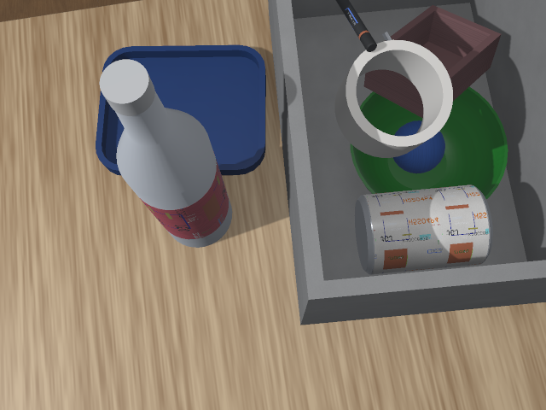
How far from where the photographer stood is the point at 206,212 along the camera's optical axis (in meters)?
0.515

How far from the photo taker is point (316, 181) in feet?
2.082

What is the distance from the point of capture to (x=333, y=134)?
2.133 ft

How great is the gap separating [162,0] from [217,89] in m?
0.146

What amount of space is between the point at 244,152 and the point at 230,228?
0.295 feet

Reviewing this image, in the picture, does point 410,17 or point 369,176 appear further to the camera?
point 410,17

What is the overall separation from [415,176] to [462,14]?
0.734ft

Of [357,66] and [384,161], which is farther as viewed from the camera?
[384,161]

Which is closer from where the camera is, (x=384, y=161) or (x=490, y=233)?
(x=490, y=233)

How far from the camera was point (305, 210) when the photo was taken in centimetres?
40.0

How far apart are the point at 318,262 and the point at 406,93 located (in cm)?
24.8

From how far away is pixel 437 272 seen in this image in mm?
385

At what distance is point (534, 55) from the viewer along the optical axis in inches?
21.51

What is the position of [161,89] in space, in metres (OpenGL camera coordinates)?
(-0.132, 0.138, -0.672)

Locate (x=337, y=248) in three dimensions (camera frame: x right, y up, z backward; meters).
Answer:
(0.070, -0.047, -0.613)

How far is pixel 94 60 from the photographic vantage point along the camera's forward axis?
0.688m

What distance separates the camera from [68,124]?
26.17 inches
